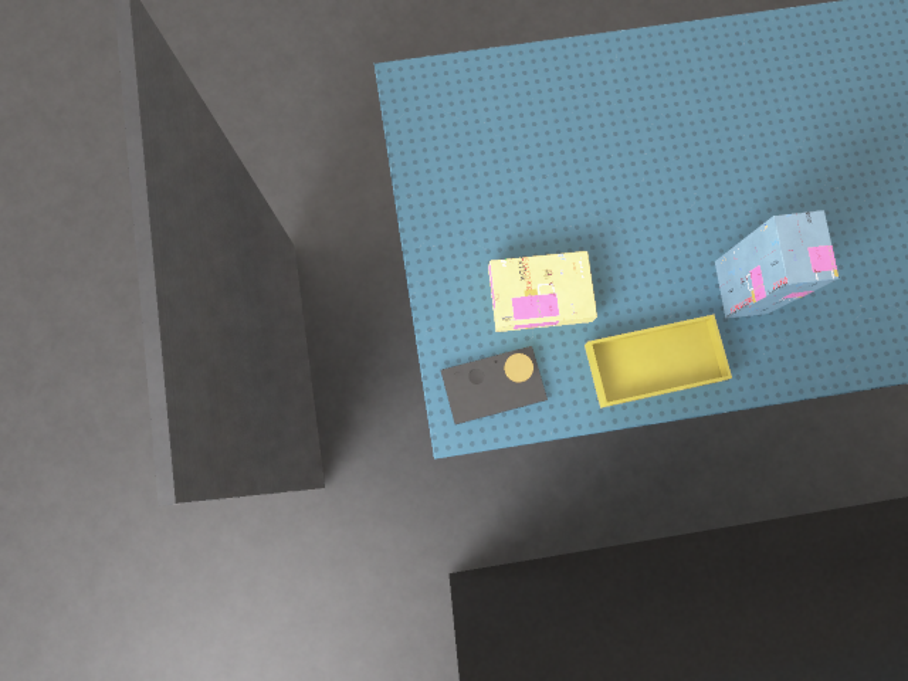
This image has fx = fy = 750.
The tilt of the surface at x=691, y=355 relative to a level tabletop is 0 degrees.
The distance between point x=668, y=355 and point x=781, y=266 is 9.5 inches.
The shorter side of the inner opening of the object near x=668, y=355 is 3.6 inches.
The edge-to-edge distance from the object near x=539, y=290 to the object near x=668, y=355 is 1.3 inches.
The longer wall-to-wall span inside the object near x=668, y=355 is 7.6 inches.
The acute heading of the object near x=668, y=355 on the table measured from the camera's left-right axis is 12 degrees.
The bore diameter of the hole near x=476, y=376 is 1.0 inches.
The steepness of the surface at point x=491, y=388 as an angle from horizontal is 1 degree.
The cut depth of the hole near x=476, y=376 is 0.3 inches.
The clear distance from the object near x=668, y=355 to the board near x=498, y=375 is 3.1 inches.
